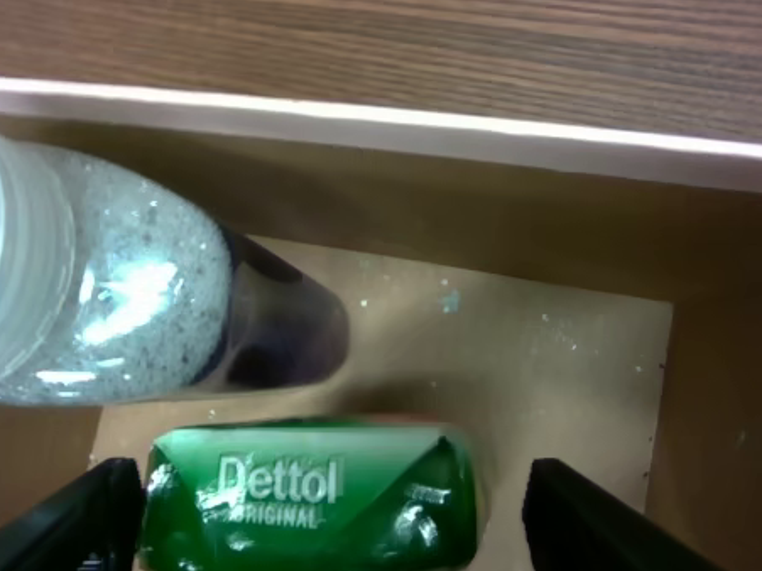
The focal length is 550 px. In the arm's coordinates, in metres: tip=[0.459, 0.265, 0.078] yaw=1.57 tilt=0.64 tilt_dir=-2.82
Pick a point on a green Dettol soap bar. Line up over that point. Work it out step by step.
Green Dettol soap bar: at (315, 495)
Where the gripper would land: (323, 493)
Offset right in the picture ≈ 0.000 m
Offset up in the picture ≈ 0.001 m
Picture right, in the arm's axes = (cos(yaw), sin(yaw)) = (cos(1.57), sin(1.57)) = (0.001, 1.000)
Picture up, in the arm's axes = (-sin(yaw), cos(yaw)) = (-1.000, 0.001)
Move = offset right × picture right + offset up × picture up = 0.000 × (0.001, 1.000) + 0.001 × (-1.000, 0.001) = (-0.001, 0.000) m
New position = tip + move = (0.459, 0.265) + (-0.001, 0.000) = (0.458, 0.265) m
Distance to move = √((-0.001)² + 0.000²) = 0.001 m
Lined up before moving (within 0.02 m)? 0.001 < 0.02, so yes
